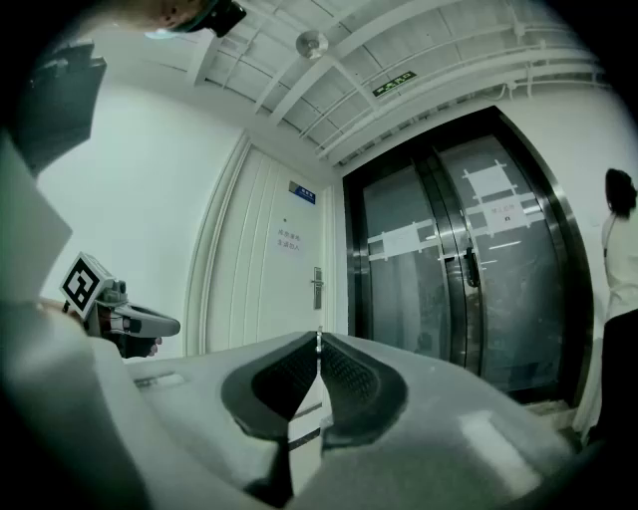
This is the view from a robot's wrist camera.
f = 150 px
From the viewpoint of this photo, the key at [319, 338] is 4 inches away.
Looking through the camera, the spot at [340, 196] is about 61 inches away.
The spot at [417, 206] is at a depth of 45 inches.
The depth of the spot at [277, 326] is 34 inches.
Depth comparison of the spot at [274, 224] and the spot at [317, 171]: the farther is the spot at [317, 171].
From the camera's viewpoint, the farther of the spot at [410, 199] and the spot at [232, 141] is the spot at [410, 199].
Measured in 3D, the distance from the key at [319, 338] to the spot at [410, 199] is 57 inches.
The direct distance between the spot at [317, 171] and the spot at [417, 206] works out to 38 inches.
